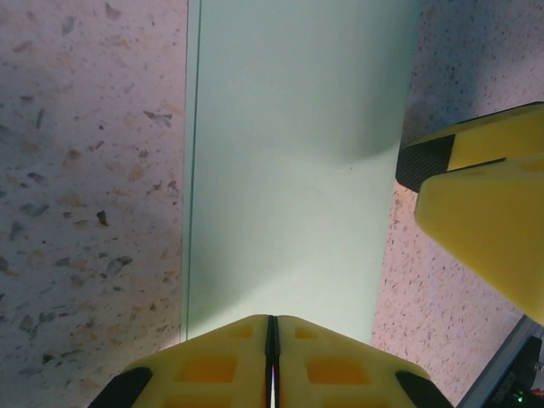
Compute the norm of the vector from the spot at column 2, row 146 to the paper at pixel column 295, row 159. Answer: 7.5 centimetres.
Quick one: the paper at pixel column 295, row 159 or the spot at column 430, row 167, which is farther out from the camera? Answer: The spot at column 430, row 167.
Tell me the distance from the camera to the spot at column 436, row 268. Answer: 19.7 centimetres.
Pick the farther one: the spot at column 529, row 152 or the spot at column 2, row 146. Answer: The spot at column 529, row 152.
Can you tell how far the spot at column 367, row 365 is from the camera? Answer: 6.4 centimetres.
Depth of the spot at column 325, row 324 from the viewer? Answer: 14.0 centimetres.
depth of the spot at column 68, row 98 Answer: 6.8 centimetres.
